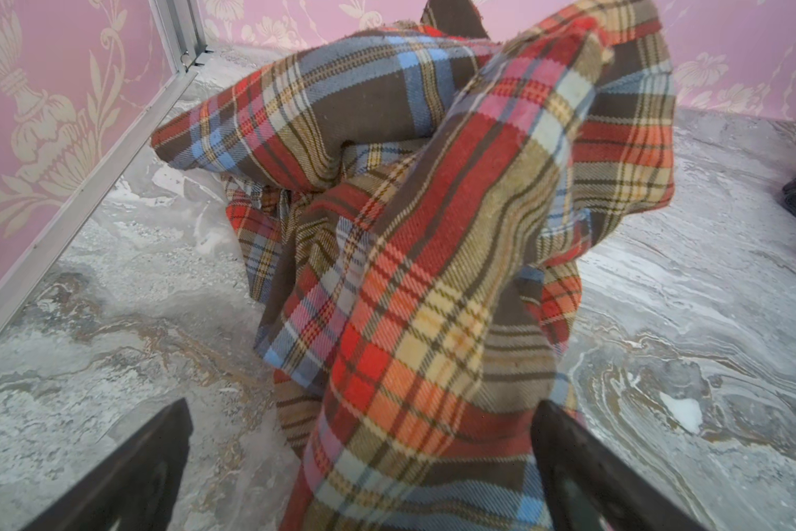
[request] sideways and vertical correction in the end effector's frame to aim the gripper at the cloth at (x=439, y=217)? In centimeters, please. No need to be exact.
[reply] Aligning the claw with the cloth at (x=439, y=217) in gripper coordinates takes 2 centimeters to the right and 5 centimeters up.
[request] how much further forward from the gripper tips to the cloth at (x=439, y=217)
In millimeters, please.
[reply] 22 millimeters in the pointing direction.
